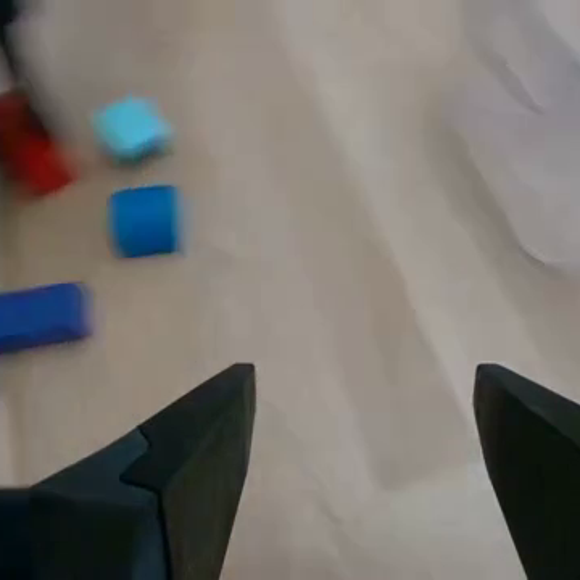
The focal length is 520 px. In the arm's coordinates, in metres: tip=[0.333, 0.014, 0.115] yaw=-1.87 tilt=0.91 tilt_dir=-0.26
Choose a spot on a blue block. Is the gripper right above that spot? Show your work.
Blue block: pixel (13, 321)
Spot straight below the gripper: (357, 498)
Error right in the image ≈ -0.157 m
Error up in the image ≈ 0.073 m
Image right, in the arm's axes = (cos(yaw), sin(yaw)) = (cos(-1.87), sin(-1.87)) = (-0.295, -0.956)
Image up, in the arm's axes = (-sin(yaw), cos(yaw)) = (0.956, -0.295)
Move = error right × image right + error up × image up = -0.157 × (-0.295, -0.956) + 0.073 × (0.956, -0.295) = (0.116, 0.129) m
Goal = tip + move = (0.333, 0.014) + (0.116, 0.129) = (0.449, 0.143) m
Length of the move = √(0.116² + 0.129²) = 0.173 m
Lined up (within 0.02 m)? 0.173 ≥ 0.02, so no
